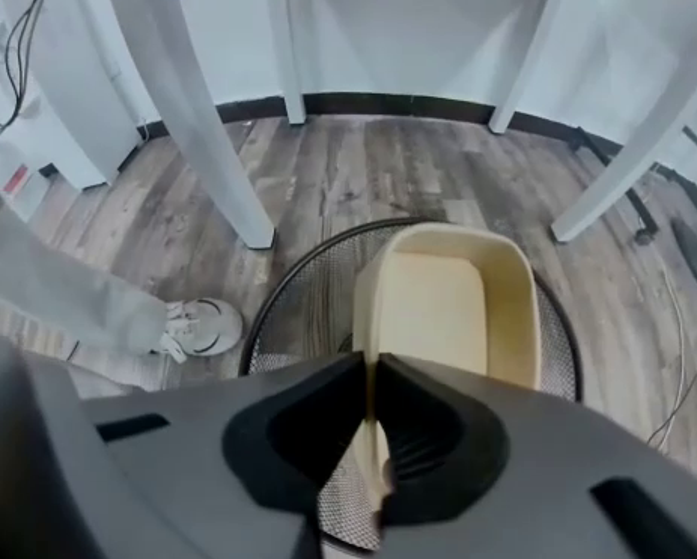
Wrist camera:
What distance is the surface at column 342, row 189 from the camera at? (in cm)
around 55 cm
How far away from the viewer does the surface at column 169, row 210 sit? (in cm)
around 56 cm
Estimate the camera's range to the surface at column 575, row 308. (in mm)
around 387 mm
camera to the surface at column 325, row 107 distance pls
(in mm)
around 675 mm
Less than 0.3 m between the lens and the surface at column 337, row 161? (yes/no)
no
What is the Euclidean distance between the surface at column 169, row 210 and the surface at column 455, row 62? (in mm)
around 999 mm
